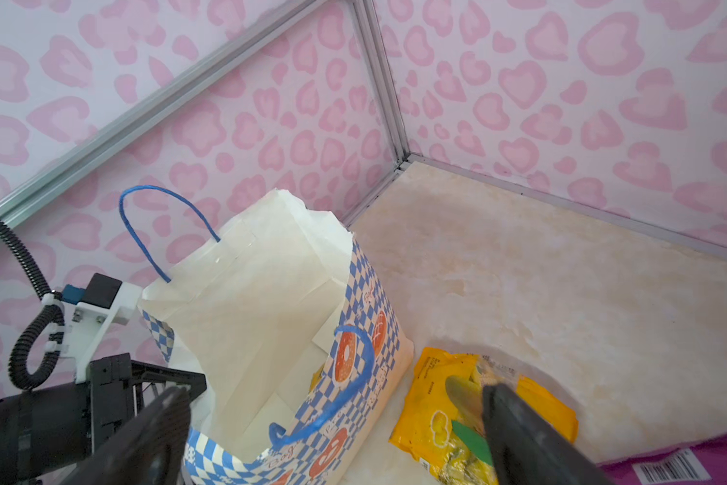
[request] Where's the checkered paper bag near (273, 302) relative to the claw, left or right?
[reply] left
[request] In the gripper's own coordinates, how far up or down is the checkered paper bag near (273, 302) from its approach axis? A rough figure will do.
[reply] 25 centimeters down
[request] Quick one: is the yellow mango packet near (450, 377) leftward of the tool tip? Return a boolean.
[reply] false
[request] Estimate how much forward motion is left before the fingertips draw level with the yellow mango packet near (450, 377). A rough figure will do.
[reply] 22 centimeters
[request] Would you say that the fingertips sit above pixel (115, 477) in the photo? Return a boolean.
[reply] true
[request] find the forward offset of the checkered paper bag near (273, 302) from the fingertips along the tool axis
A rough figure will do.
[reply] 34 centimeters
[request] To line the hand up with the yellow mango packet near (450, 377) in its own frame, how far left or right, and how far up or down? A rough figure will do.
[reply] 15 centimeters right, 26 centimeters down
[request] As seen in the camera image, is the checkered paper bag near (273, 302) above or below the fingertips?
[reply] above
